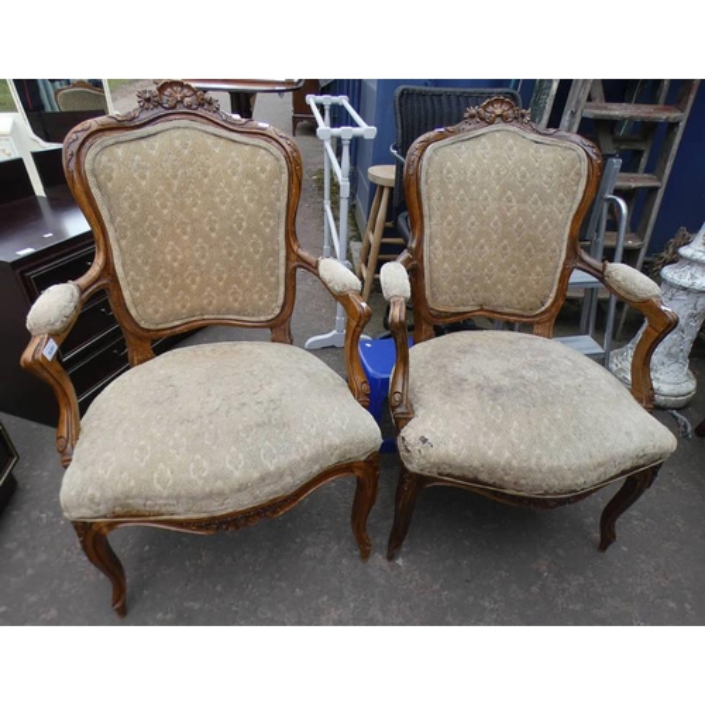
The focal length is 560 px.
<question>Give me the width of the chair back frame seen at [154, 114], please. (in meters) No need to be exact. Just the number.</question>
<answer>0.51</answer>
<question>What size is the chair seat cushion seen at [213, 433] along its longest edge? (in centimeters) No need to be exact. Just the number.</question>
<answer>54</answer>
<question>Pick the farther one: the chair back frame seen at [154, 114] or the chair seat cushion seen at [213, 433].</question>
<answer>chair back frame</answer>
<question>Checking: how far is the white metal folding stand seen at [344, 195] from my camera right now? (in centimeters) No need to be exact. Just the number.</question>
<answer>170</answer>
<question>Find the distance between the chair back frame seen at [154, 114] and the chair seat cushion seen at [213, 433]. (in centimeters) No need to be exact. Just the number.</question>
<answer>68</answer>
